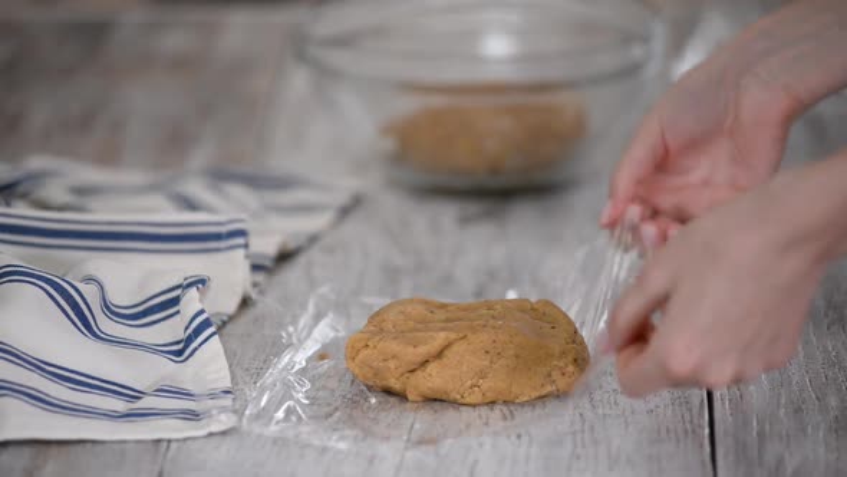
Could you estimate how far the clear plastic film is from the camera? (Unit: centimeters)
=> 91.1
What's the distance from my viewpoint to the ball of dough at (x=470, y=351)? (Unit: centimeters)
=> 91.2
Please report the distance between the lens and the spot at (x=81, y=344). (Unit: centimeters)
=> 93.1
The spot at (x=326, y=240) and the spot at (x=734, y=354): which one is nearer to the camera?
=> spot at (x=734, y=354)
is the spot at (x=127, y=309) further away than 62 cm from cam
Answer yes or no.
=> yes
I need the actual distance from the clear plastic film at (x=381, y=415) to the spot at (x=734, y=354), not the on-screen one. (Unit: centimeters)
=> 21.1
